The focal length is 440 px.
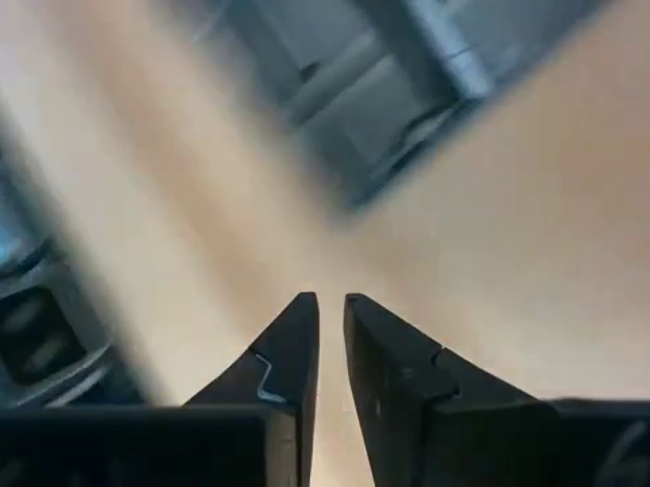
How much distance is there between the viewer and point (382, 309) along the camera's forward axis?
0.311 feet

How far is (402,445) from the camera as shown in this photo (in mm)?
71

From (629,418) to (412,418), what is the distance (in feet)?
0.116

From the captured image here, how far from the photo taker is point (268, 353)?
7.2cm

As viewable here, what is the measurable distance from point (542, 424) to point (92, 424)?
0.122ft

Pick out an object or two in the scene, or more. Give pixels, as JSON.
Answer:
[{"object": "case", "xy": [408, 81]}]

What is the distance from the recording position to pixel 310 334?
8.1 centimetres

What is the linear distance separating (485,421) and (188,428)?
0.034 meters

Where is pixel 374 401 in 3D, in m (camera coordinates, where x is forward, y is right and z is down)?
(0.084, 0.009, 0.030)

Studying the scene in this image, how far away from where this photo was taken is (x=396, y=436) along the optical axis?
0.074 m

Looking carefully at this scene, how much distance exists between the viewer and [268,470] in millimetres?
34

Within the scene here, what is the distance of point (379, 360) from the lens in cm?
8.0

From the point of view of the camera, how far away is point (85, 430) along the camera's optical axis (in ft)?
0.103

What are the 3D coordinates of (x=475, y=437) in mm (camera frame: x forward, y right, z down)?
(50, 17, 22)

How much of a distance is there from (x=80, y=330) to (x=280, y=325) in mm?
127
